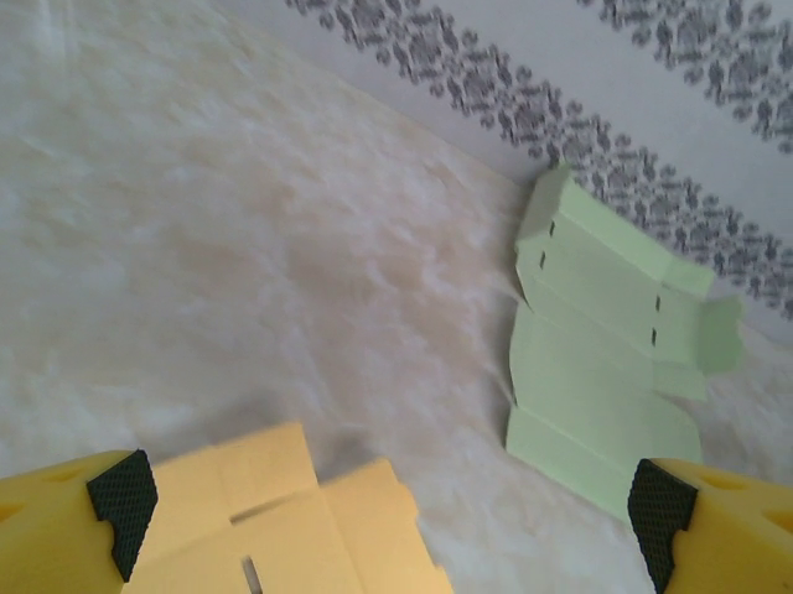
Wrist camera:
If the gripper swept sideways toward the green blank seen at (607, 371), which of its sides, left or right, would the gripper reach last, as seen from the camera?
right
Numbering the items starting from the image's left edge, which gets number 1, the orange blank seen at (296, 520) or the green blank seen at (607, 371)?
the orange blank
